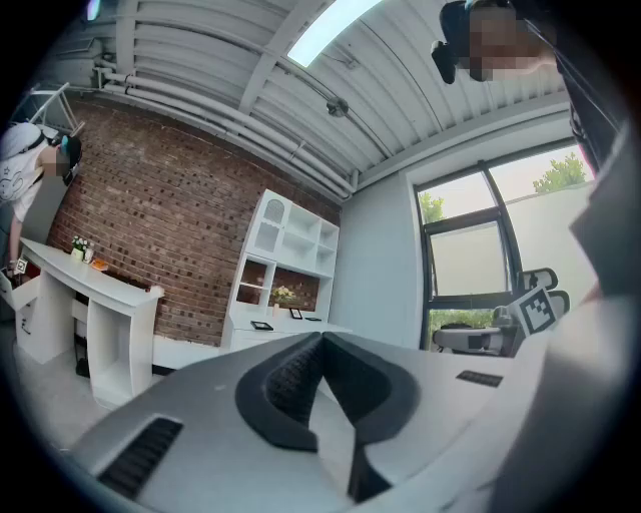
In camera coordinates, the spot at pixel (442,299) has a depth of 126.6 centimetres.
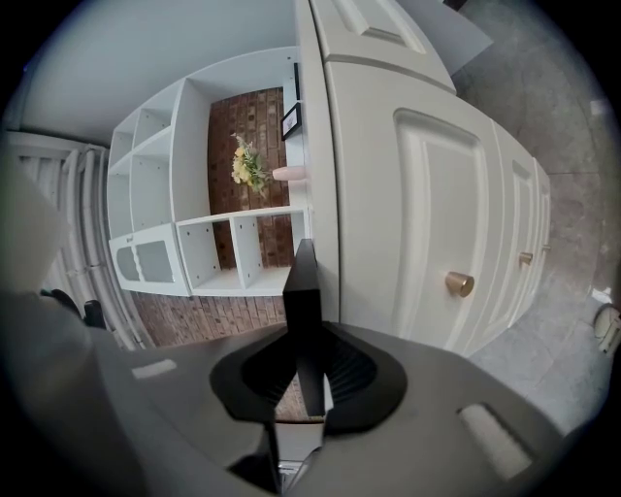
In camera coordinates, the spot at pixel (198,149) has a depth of 51.0 centimetres.
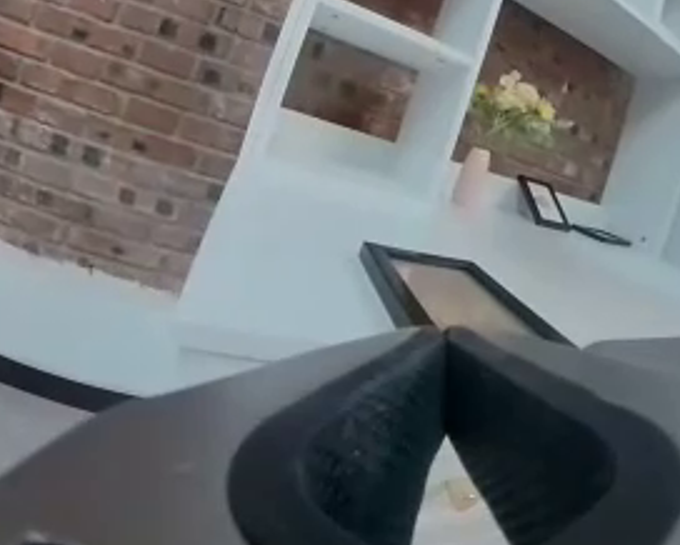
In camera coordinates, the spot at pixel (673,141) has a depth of 69.2 centimetres.
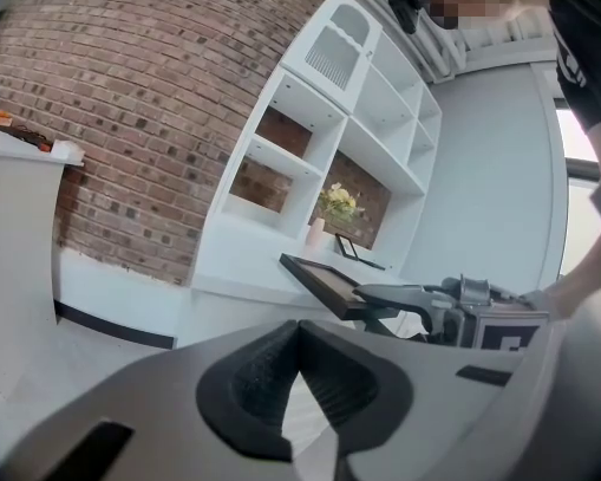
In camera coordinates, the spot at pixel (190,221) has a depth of 66.7 centimetres.
